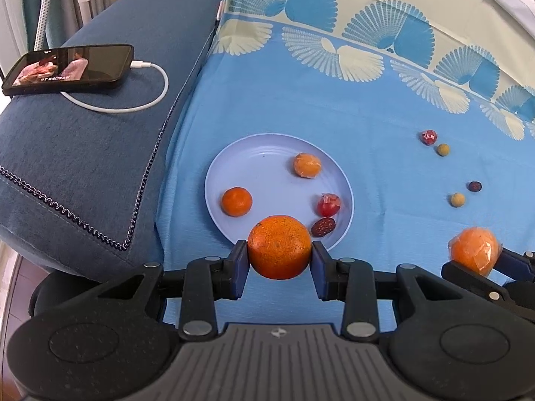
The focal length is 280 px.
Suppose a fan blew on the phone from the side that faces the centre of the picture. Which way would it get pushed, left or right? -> left
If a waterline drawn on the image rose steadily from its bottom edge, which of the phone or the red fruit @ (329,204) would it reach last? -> the phone
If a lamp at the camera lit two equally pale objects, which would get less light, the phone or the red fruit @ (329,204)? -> the red fruit
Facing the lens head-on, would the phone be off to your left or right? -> right
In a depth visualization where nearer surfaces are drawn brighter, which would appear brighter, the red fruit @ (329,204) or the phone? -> the phone
